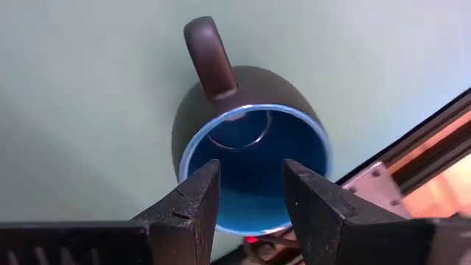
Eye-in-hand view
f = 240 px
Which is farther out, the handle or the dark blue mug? the dark blue mug
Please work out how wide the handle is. 1.7 centimeters
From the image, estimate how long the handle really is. 4.1 centimeters
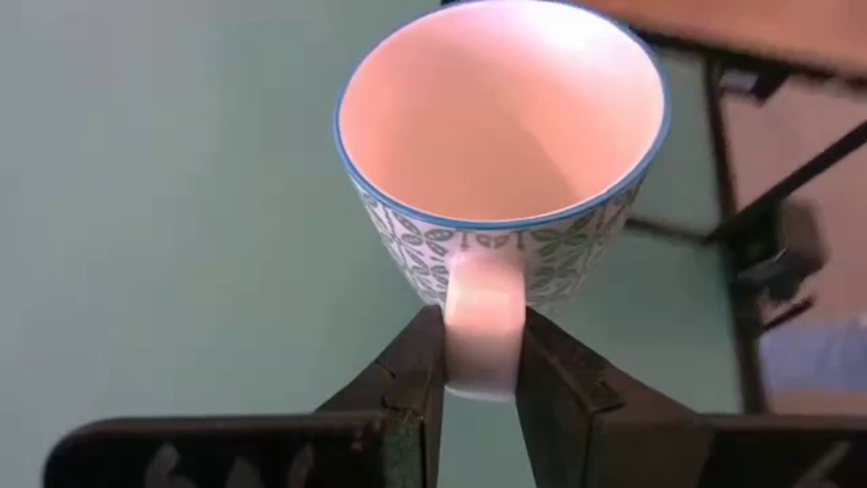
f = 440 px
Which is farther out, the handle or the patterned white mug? the patterned white mug
